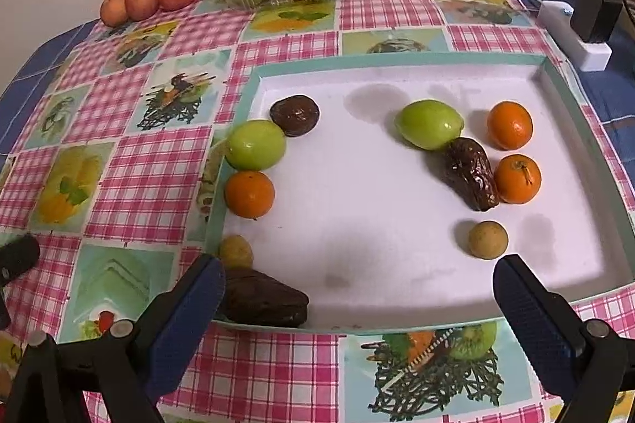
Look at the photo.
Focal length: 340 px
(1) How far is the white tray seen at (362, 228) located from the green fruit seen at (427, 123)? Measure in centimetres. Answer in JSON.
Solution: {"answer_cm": 8.9}
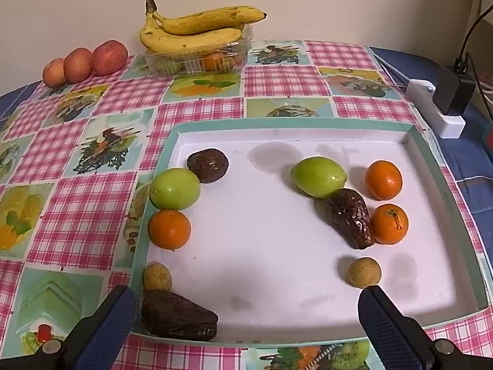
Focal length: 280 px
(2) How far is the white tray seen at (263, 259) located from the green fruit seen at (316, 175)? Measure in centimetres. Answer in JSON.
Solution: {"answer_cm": 8.9}
